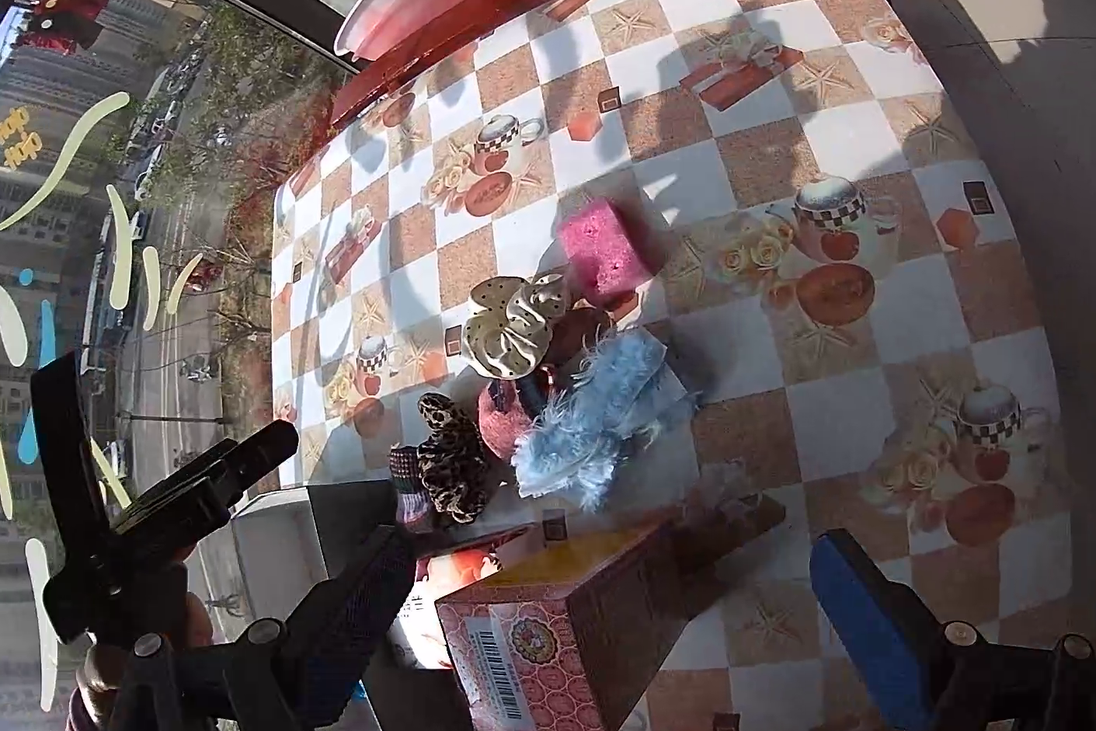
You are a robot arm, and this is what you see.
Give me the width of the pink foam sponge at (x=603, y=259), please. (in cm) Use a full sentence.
To fit around the pink foam sponge at (x=603, y=259), the fingers should spread 4.7 cm.
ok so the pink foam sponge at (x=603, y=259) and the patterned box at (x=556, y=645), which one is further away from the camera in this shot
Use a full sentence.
When the pink foam sponge at (x=603, y=259) and the patterned box at (x=556, y=645) are compared by camera distance, the farther is the pink foam sponge.
